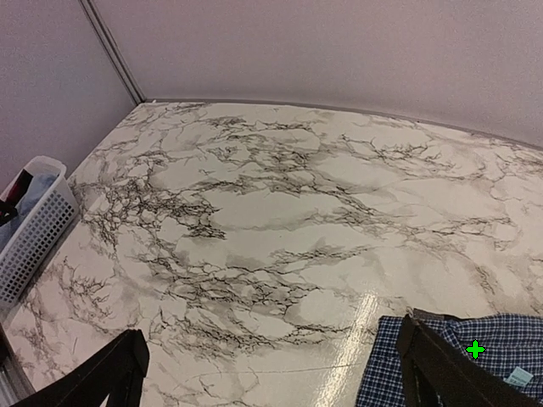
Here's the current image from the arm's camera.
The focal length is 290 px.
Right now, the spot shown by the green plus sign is 21.9cm from the gripper tips.
